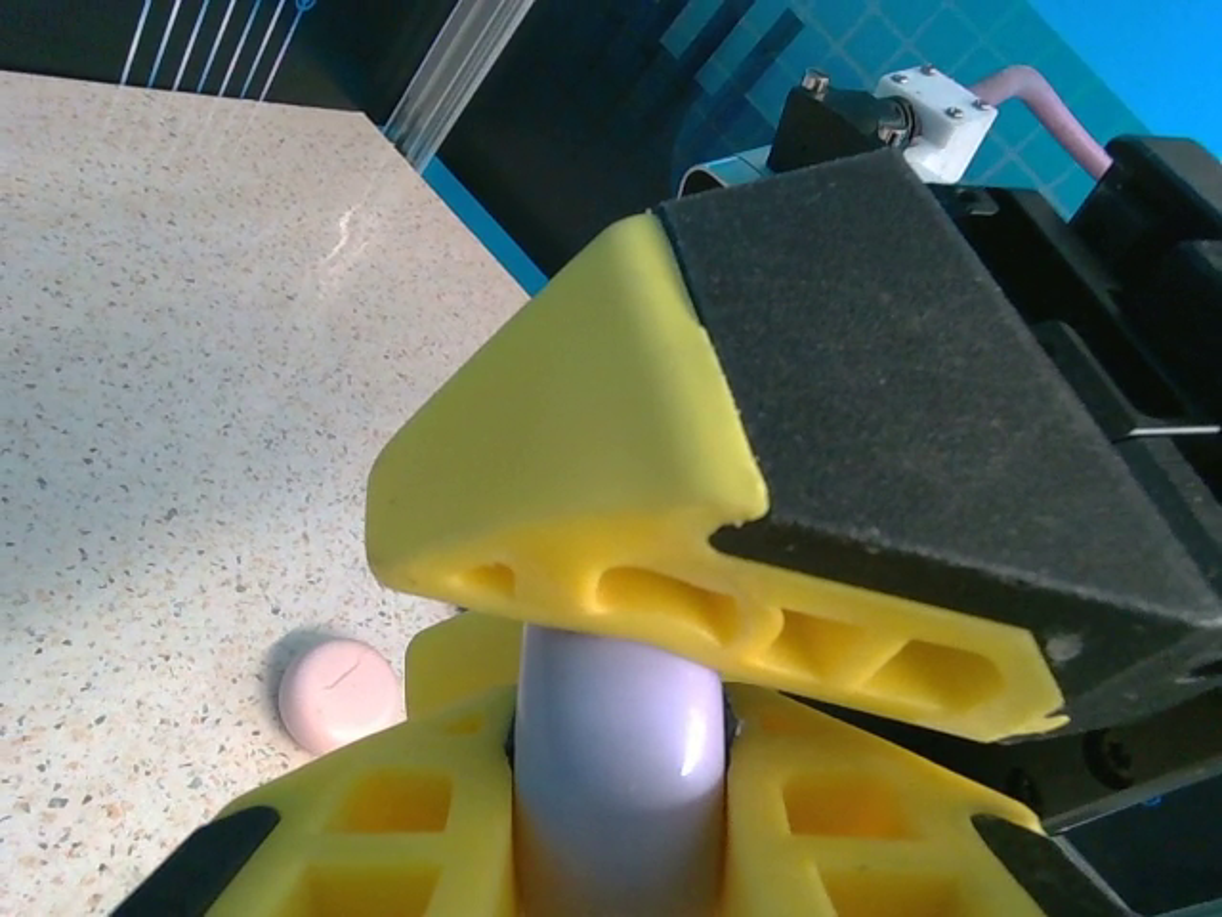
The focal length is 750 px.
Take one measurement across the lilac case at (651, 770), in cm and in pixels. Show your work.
Physical span ≈ 1.9 cm
Endpoints: (514, 770), (726, 770)
Span in the image = 726 - 514 = 212 px
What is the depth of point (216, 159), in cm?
49.0
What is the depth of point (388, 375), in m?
0.47
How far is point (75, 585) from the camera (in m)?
0.28
